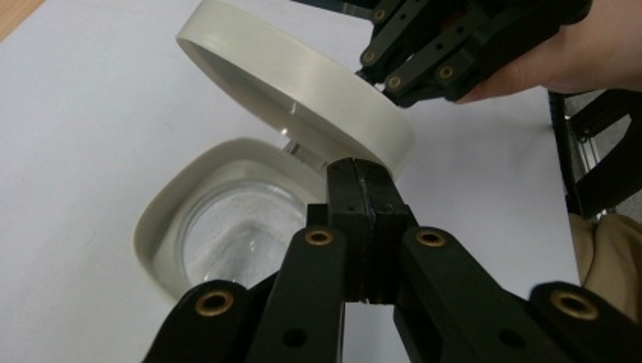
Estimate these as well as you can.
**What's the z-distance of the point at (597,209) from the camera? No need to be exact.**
The camera is 42 cm from the point at (597,209).

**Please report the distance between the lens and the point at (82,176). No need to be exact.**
Close to 23 cm.

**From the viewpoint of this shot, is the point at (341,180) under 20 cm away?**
Yes

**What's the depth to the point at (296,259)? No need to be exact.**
Around 7 cm.

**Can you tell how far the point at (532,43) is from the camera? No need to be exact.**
The depth is 14 cm.

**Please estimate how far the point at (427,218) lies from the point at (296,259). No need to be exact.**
Around 21 cm.

